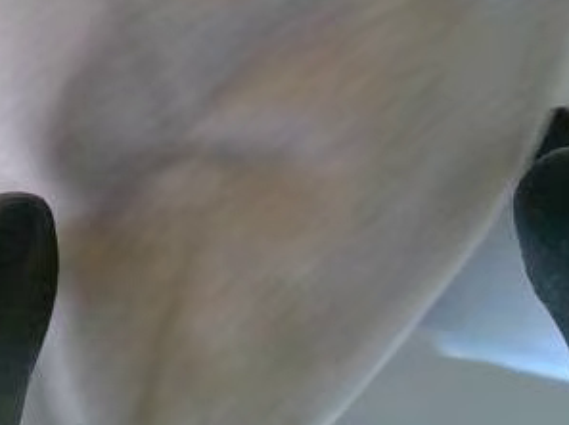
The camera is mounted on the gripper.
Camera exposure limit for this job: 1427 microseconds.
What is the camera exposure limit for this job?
The camera exposure limit is 1427 microseconds.
From the camera, how far is the point at x=250, y=136?
0.096 m, roughly.
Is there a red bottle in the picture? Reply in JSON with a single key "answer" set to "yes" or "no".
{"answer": "no"}
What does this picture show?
A blurry close-up of a pale, greyish-beige surface with soft shadows, with a dark gripper finger at the left and right edges.
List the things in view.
dark gripper fingers, blurry pale beige-grey object, light grey-blue background
How far into the scene is pixel x=384, y=244, counting from the camera?
I'd estimate 0.100 m.
What is the depth value of pixel x=236, y=234?
0.099 m or so.
